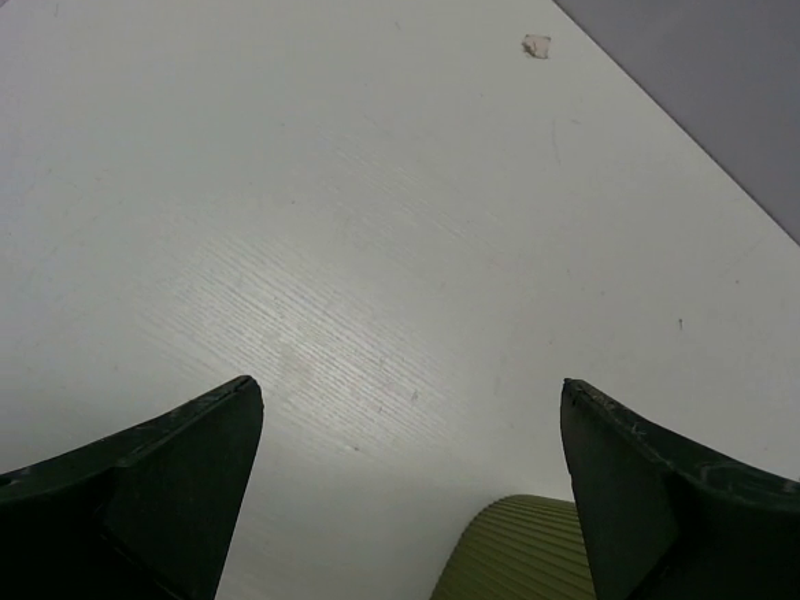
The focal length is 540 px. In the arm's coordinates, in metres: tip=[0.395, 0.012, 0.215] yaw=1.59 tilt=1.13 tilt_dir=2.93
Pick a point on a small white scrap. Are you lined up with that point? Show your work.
Small white scrap: pixel (534, 44)
Going straight down, the gripper lands at: (275, 413)
Gap right in the picture ≈ 0.188 m
Gap up in the picture ≈ 0.304 m
Picture right, in the arm's axes = (cos(yaw), sin(yaw)) = (cos(1.59), sin(1.59)) = (-0.019, 1.000)
Picture up, in the arm's axes = (-sin(yaw), cos(yaw)) = (-1.000, -0.019)
Move = gap right × picture right + gap up × picture up = 0.188 × (-0.019, 1.000) + 0.304 × (-1.000, -0.019) = (-0.308, 0.182) m
Target = tip + move = (0.395, 0.012) + (-0.308, 0.182) = (0.087, 0.194) m
Distance to move = √((-0.308)² + 0.182²) = 0.358 m
Lined up (within 0.02 m)? 0.358 ≥ 0.02, so no
